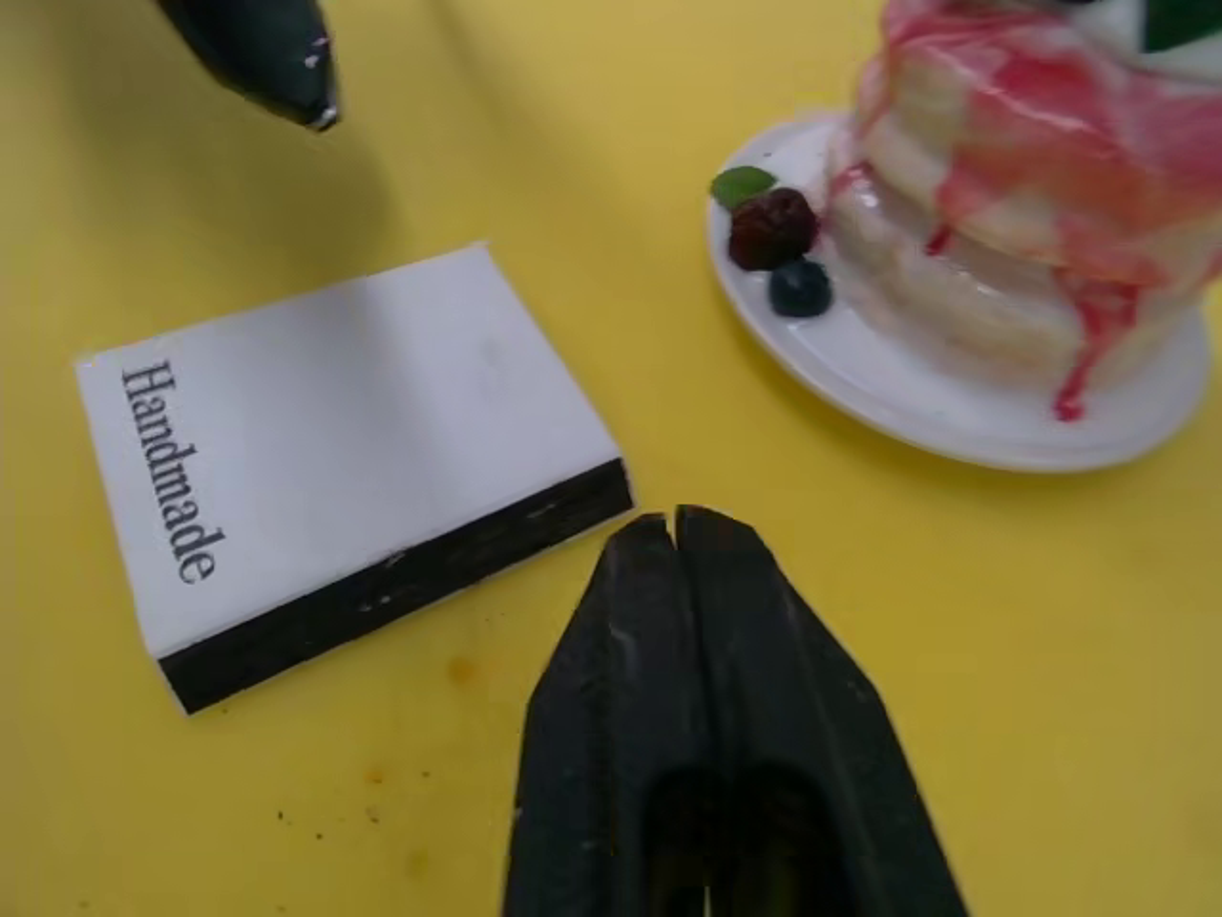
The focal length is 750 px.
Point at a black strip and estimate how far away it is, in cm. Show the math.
Pixel: (430, 572)
Edge pixels: (172, 688), (627, 484)
Span in the image = sqrt((627 - 172)^2 + (688 - 484)^2) = 499 px
Physical span: about 8.4 cm
Depth = focal length * physical span / span in the image = 750 * 8.4 / 499 = 12.6 cm
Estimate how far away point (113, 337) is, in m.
0.153
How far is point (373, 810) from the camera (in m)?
0.112
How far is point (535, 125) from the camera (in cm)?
20.8
